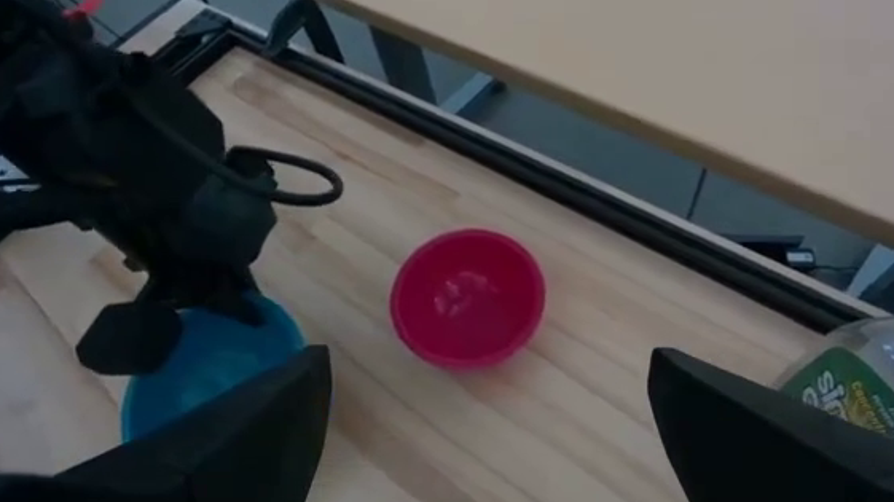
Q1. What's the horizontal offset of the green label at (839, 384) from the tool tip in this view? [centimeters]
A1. right by 19.2 cm

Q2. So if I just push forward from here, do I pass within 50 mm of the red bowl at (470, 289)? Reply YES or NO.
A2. NO

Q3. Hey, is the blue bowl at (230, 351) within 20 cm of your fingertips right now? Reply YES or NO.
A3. NO

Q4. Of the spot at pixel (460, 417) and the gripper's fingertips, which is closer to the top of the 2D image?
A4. the gripper's fingertips

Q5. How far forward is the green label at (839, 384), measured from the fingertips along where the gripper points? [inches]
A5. 5.2 in

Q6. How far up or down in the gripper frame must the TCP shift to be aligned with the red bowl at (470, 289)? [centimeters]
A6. down by 10.3 cm

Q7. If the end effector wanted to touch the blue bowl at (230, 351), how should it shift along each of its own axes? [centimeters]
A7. left by 17.7 cm, down by 14.1 cm and forward by 26.4 cm

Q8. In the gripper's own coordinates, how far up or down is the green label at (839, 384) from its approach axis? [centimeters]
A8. down by 8.8 cm

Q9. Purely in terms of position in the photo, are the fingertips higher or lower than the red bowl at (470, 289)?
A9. lower

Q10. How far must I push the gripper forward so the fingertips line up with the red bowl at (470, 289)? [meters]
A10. 0.300 m

